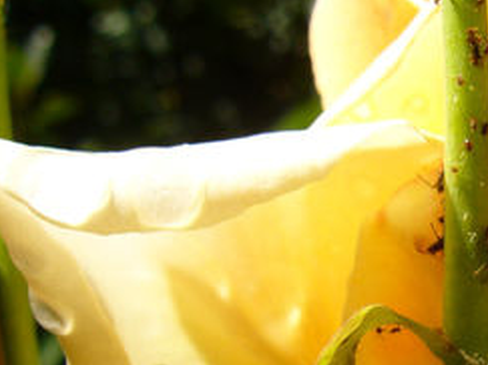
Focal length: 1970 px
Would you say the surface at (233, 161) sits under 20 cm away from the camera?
yes
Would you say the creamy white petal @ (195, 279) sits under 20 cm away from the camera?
yes
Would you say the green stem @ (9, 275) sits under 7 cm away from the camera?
no
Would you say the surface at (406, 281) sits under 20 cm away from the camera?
yes
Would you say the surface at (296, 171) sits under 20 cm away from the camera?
yes
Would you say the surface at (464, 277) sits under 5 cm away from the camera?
no
